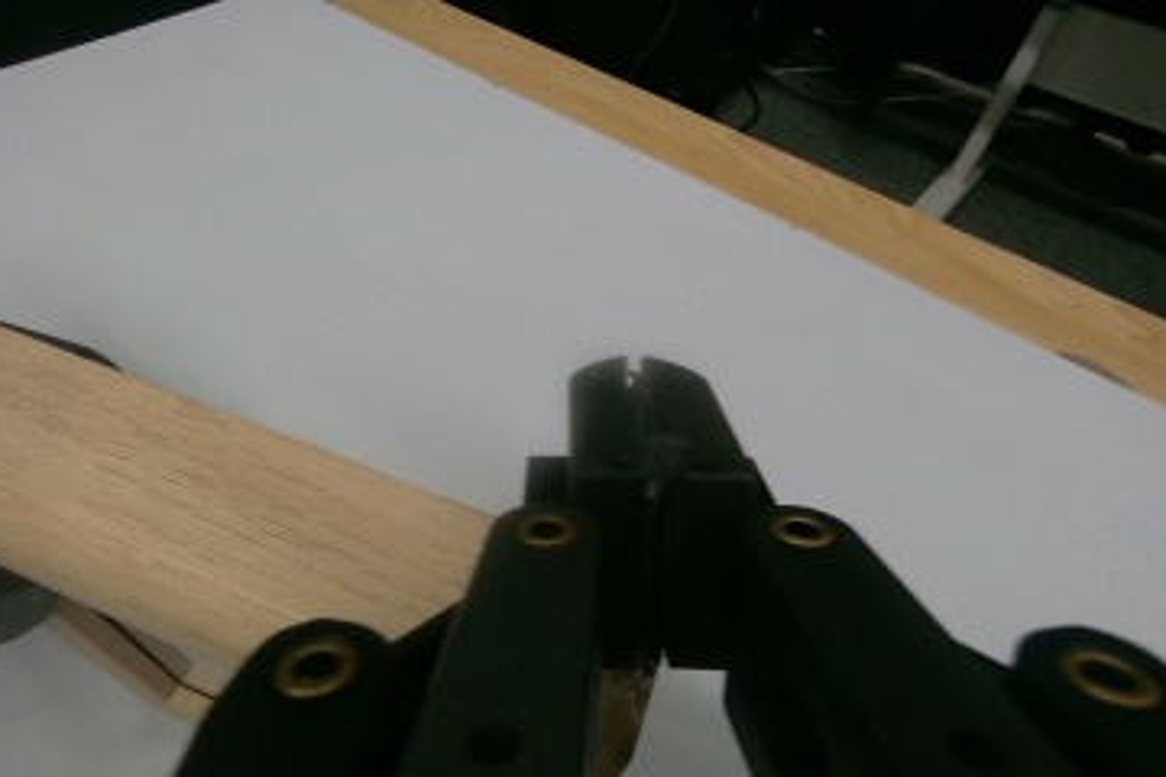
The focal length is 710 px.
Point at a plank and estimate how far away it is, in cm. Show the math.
Position in the image: (153, 487)
Edge pixels: (123, 618), (205, 407)
Span in pixels = sqrt((205 - 123)^2 + (618 - 407)^2) = 226 px
Physical span ≈ 2.8 cm
Depth = focal length * physical span / span in pixels = 710 * 2.8 / 226 = 8.8 cm
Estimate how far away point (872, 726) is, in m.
0.048
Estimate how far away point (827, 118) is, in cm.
161.9
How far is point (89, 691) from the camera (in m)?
0.191
